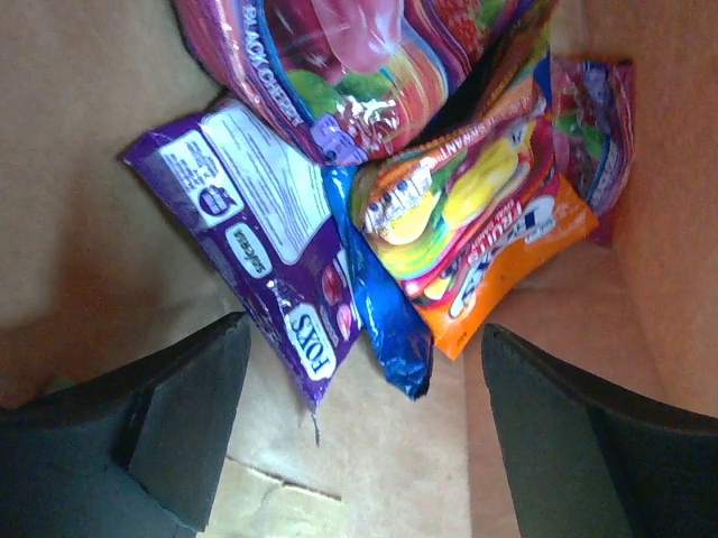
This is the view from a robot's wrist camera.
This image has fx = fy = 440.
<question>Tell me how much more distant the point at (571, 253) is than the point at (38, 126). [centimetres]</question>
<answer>18.1</answer>
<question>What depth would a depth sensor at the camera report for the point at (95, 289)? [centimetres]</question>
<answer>12.7</answer>
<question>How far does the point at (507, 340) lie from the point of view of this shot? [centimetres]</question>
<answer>12.3</answer>
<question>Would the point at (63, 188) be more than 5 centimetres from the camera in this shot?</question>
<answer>Yep</answer>
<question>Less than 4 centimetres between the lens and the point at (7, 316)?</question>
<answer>Nope</answer>
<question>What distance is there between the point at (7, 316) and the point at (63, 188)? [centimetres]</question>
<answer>3.6</answer>
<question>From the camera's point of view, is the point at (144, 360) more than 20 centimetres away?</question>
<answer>Nope</answer>
